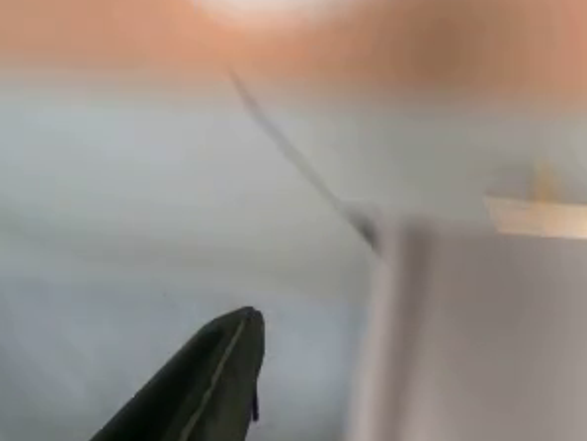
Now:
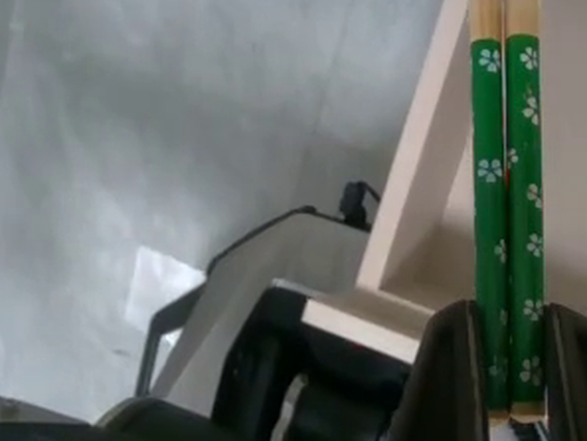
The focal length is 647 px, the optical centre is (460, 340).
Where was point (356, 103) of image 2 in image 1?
[294, 412]
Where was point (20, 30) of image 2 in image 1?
out of view
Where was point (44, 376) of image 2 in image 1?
out of view
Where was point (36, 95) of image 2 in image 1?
out of view
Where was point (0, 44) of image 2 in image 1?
out of view
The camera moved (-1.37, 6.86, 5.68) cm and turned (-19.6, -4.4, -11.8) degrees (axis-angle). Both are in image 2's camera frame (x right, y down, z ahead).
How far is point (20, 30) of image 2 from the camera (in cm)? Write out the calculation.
Match in image 1: out of view, so can't triangulate
Estimated depth ~ 105.3 cm
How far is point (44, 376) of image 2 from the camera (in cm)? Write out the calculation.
Match in image 1: out of view, so can't triangulate
Estimated depth ~ 120.2 cm
